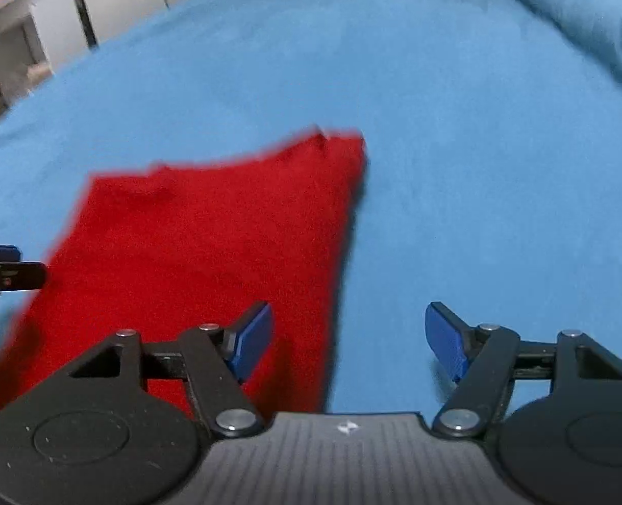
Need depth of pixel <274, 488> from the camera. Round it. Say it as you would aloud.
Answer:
Five centimetres
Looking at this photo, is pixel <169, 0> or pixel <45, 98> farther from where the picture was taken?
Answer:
Pixel <169, 0>
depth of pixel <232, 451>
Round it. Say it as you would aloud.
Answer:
Six centimetres
